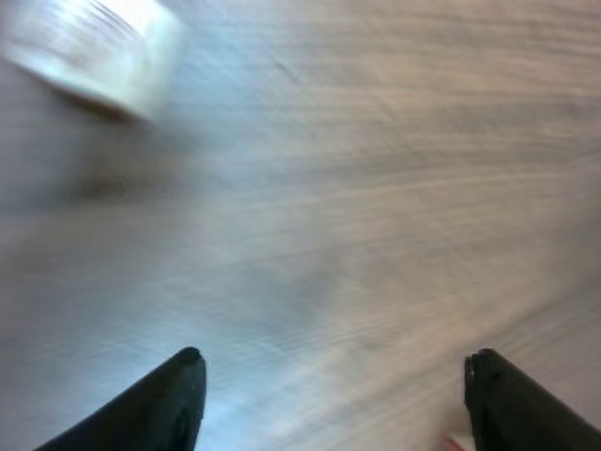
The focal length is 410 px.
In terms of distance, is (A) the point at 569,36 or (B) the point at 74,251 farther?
(A) the point at 569,36

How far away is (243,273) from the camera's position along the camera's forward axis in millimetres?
168

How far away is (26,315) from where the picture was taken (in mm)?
145

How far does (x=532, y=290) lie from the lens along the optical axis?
22.7 cm

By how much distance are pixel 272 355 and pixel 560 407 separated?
131 mm

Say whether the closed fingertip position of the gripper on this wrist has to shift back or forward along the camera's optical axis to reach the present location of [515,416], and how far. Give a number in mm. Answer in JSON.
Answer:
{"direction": "back", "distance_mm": 29}

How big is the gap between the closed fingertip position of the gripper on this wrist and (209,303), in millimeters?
82

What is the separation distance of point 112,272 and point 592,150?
10.12 inches

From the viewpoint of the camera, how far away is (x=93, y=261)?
0.489 feet

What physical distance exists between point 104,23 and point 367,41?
0.329 feet

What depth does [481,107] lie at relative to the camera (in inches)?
7.57

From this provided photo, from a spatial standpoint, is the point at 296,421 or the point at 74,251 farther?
the point at 296,421

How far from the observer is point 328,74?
0.539ft

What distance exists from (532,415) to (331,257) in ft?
0.400

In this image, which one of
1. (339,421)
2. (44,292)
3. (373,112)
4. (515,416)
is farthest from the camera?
(339,421)

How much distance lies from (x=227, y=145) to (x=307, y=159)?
3.3 centimetres

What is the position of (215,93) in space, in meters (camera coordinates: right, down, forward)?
(-0.031, -0.048, 0.152)

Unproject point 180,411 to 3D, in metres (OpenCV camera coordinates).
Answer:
(-0.025, 0.038, 0.086)

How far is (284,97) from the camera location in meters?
0.160

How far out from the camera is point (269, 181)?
0.539 feet

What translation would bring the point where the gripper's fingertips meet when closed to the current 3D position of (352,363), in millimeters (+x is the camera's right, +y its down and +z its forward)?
(18, 32, 98)

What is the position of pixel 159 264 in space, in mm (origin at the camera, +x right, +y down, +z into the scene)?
(-52, 15, 156)

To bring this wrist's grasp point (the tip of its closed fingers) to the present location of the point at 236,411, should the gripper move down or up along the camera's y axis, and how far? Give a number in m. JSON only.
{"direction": "down", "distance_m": 0.046}

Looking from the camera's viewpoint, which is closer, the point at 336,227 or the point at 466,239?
the point at 336,227

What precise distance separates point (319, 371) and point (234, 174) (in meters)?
0.098

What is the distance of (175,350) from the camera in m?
0.164

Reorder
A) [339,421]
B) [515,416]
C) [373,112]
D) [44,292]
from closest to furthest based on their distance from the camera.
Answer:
[515,416], [44,292], [373,112], [339,421]
